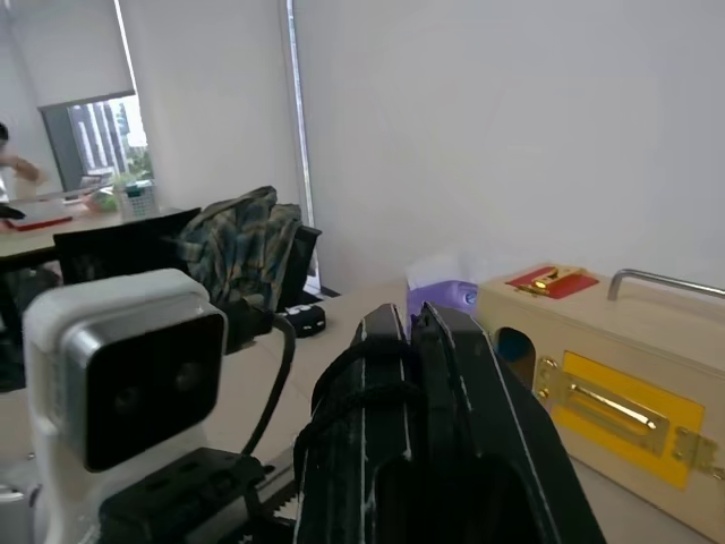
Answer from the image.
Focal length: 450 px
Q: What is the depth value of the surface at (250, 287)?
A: 102.6 cm.
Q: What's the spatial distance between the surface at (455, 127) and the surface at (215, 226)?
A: 58.9 cm.
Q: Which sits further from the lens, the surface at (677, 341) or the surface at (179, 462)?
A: The surface at (677, 341).
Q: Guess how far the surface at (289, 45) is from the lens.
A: 125.1 cm.
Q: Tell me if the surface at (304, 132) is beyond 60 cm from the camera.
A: Yes.
